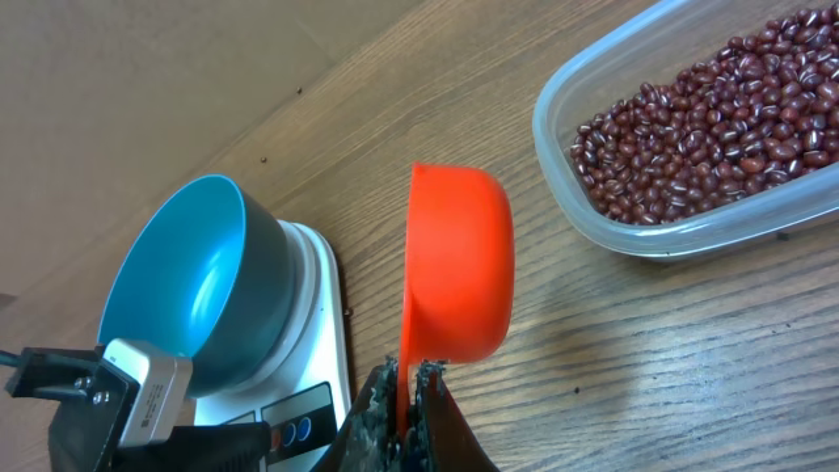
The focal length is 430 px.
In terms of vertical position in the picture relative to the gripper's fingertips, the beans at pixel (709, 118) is further up.
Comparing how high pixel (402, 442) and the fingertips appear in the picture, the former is lower.
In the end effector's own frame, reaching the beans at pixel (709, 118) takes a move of 0.135 m to the right, 0.038 m up and 0.130 m forward.
